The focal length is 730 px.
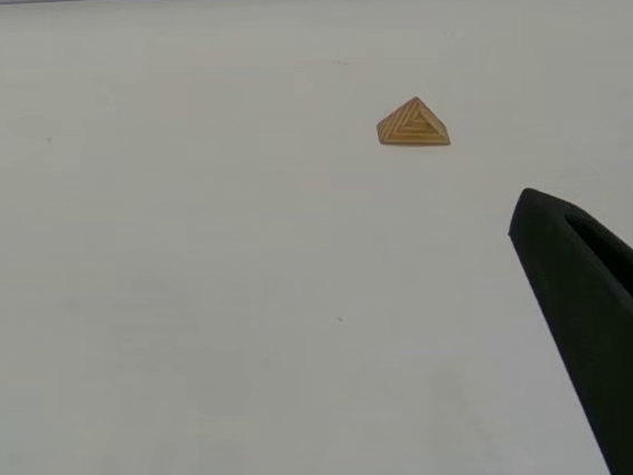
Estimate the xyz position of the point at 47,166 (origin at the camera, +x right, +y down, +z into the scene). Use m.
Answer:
(-0.183, -0.049, 0.472)

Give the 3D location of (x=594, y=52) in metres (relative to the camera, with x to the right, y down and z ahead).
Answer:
(0.223, -0.152, 0.635)

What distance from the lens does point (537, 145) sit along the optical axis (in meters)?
0.526

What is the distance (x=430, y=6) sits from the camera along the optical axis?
2.263 feet

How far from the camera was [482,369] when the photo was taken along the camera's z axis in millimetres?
372

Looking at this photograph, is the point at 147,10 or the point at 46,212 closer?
the point at 46,212

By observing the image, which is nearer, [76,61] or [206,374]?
[206,374]

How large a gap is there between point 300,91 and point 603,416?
482 millimetres

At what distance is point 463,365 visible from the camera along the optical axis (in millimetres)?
372

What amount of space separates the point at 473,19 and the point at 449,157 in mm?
220

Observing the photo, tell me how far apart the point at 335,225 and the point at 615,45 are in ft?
1.116

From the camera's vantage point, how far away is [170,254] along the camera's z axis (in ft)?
1.368

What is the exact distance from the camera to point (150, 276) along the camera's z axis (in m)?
0.402

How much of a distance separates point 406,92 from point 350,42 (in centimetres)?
9.0

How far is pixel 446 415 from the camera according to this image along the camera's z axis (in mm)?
349

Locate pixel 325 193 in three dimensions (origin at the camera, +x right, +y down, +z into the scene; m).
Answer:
(0.004, -0.028, 0.470)

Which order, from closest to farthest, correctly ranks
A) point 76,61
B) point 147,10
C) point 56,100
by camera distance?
point 56,100 < point 76,61 < point 147,10

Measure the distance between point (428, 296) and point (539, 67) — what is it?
287mm

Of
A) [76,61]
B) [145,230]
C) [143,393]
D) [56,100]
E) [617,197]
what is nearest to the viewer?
[143,393]

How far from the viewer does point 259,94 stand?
0.558m

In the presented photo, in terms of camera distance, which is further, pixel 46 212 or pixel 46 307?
pixel 46 212

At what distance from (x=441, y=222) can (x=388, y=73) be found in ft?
0.601

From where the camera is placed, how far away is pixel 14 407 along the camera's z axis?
0.327 m
